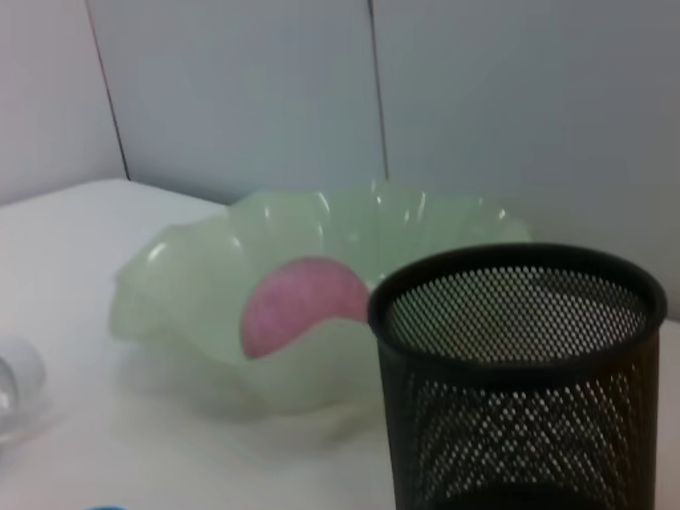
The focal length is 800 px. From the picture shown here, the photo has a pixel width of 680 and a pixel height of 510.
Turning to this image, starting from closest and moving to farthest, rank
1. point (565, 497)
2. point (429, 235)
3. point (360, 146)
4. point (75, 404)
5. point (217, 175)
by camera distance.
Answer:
point (565, 497)
point (75, 404)
point (429, 235)
point (360, 146)
point (217, 175)

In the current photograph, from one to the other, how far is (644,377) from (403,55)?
34.5 centimetres

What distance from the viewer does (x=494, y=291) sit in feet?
0.885

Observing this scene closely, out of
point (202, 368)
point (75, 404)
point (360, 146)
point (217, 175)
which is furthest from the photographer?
point (217, 175)

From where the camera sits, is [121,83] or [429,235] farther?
[121,83]

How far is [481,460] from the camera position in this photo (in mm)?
212

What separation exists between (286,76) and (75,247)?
21.8 centimetres

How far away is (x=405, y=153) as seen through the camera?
0.542m

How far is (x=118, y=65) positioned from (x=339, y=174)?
0.334m

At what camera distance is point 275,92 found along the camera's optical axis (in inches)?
24.91

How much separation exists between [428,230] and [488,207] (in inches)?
1.61

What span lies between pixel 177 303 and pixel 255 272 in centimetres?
6.2

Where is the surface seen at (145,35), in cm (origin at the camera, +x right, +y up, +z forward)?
(-18.1, 20.5, 75.7)

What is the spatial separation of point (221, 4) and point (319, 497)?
0.449m

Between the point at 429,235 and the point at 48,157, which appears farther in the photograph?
the point at 48,157

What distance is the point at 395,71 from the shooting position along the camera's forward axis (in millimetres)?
523

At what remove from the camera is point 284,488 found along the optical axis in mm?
330

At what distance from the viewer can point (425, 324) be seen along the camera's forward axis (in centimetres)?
26.6

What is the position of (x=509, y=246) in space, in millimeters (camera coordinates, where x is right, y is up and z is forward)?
(56, 3, 266)

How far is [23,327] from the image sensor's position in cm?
51.4

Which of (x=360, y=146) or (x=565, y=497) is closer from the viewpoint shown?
(x=565, y=497)

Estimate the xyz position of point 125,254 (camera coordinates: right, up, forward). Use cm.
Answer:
(-16.4, 0.1, 62.2)

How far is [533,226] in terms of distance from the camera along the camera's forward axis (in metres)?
0.481
